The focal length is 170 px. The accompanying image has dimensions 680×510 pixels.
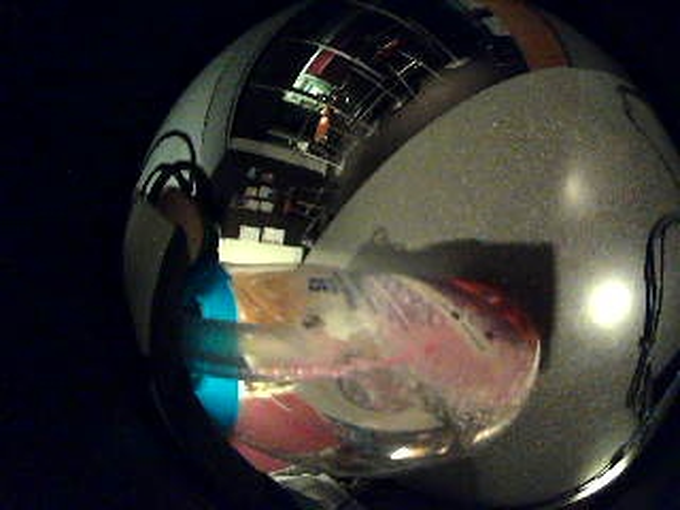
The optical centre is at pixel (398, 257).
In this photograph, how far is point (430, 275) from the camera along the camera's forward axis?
18.0cm
